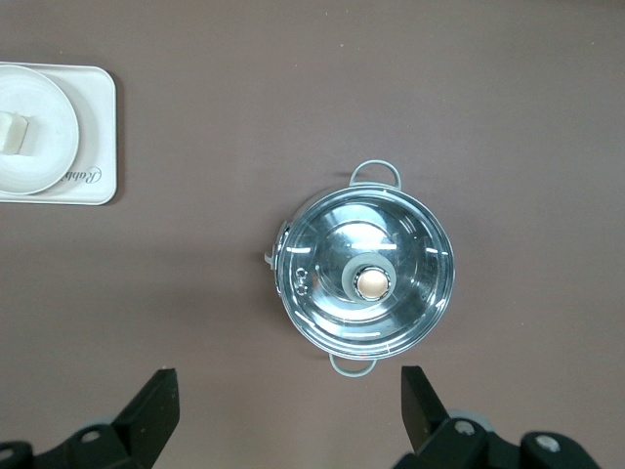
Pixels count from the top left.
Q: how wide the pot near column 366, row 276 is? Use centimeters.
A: About 24.2 cm.
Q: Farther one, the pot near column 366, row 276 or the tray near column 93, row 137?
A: The tray.
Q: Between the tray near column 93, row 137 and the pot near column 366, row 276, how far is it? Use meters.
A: About 0.497 m.
